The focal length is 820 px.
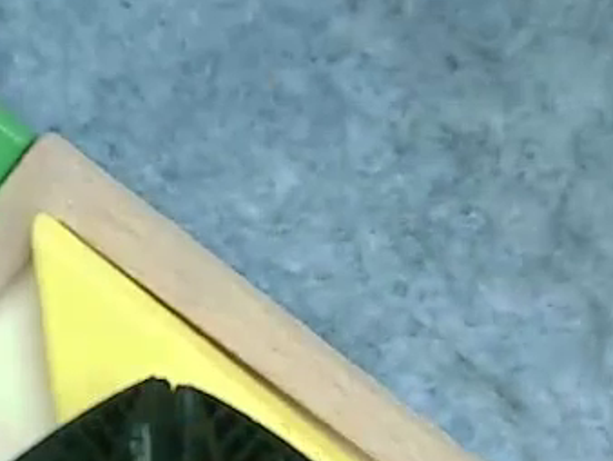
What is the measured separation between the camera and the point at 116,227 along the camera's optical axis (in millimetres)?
131

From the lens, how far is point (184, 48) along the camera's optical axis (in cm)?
13.6

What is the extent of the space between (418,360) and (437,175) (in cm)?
3.4

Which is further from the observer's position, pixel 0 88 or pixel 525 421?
pixel 525 421

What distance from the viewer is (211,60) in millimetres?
137

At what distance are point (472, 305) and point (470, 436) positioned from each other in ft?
0.083

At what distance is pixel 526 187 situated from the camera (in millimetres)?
148

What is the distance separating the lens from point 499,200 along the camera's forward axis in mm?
147

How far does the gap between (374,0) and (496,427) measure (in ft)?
0.262

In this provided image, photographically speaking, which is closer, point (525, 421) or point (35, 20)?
point (35, 20)

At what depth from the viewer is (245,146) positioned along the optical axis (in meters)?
0.140

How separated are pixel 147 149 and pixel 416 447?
6.9 cm

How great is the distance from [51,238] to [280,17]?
2.07 inches

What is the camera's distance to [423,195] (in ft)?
0.476

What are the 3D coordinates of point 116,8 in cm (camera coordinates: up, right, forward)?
(3.7, -3.1, 13.4)

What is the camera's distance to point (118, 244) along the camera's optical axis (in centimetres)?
13.2

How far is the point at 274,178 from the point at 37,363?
53 mm

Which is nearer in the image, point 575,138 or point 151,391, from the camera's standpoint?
point 151,391

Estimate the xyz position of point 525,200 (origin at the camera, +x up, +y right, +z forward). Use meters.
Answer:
(0.005, 0.038, 0.148)

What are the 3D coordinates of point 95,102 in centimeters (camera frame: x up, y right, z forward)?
(2.2, -3.6, 13.6)

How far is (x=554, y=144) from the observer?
5.78 inches
